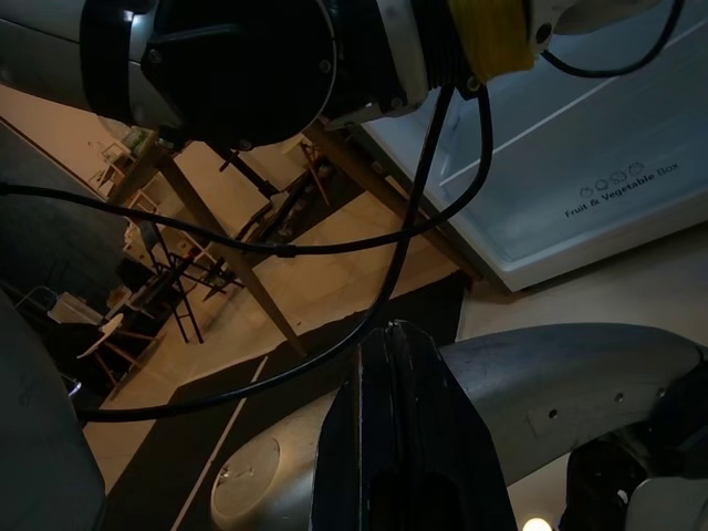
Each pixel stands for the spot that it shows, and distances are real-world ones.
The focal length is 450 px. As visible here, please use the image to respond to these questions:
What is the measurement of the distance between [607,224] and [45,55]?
2.631 feet

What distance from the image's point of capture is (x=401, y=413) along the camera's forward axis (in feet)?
0.25

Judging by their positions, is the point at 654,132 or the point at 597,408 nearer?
the point at 597,408

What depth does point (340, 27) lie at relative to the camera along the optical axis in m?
0.17

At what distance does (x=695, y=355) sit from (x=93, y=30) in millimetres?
410

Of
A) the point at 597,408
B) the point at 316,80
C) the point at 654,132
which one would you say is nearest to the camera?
the point at 316,80

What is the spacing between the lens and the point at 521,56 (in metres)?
0.17

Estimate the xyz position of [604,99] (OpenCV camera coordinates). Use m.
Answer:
(0.362, -0.233, 0.637)

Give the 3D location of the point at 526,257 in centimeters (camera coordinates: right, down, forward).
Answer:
(33.3, -0.6, 85.8)

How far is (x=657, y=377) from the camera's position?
1.022 ft

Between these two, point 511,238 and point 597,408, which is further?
point 511,238

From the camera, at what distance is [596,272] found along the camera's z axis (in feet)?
2.66

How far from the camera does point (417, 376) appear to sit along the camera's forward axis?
82 millimetres

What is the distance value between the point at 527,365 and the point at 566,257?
0.58 metres

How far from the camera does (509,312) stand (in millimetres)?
901

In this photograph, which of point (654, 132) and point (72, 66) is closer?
point (72, 66)

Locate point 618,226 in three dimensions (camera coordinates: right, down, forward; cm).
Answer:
(44.4, -5.7, 74.0)

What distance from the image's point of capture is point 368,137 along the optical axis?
30.04 inches

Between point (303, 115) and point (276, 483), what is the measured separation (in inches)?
8.46

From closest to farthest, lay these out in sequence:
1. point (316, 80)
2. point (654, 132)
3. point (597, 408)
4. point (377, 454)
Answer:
1. point (377, 454)
2. point (316, 80)
3. point (597, 408)
4. point (654, 132)

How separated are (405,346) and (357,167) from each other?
75.8cm

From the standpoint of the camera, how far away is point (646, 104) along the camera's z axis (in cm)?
62.9

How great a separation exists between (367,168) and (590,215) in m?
0.40
